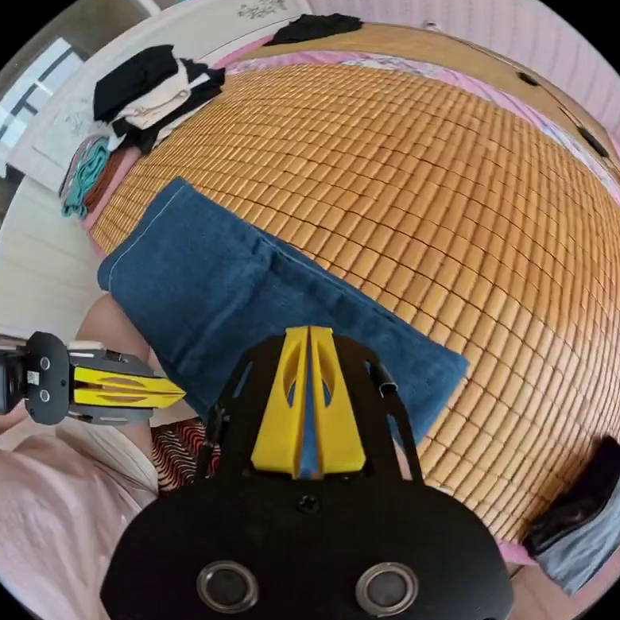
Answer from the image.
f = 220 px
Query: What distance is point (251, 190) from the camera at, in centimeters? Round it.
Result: 39 centimeters
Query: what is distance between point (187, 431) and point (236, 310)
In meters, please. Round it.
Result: 0.42 meters
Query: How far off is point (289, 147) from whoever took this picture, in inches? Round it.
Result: 16 inches
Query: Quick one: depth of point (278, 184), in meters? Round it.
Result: 0.38 meters
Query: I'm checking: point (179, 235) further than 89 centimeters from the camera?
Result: no
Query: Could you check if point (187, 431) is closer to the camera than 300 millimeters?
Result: no
